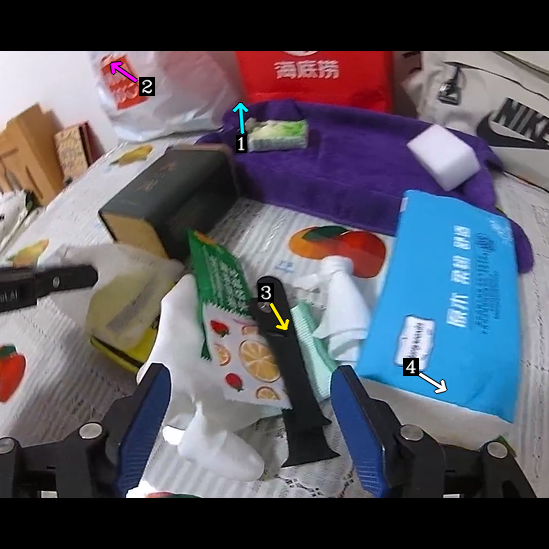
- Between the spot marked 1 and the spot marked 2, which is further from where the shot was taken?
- the spot marked 1
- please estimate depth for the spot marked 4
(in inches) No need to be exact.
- 5 inches
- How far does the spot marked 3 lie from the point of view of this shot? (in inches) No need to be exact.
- 8 inches
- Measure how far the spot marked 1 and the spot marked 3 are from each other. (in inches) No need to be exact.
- 18 inches
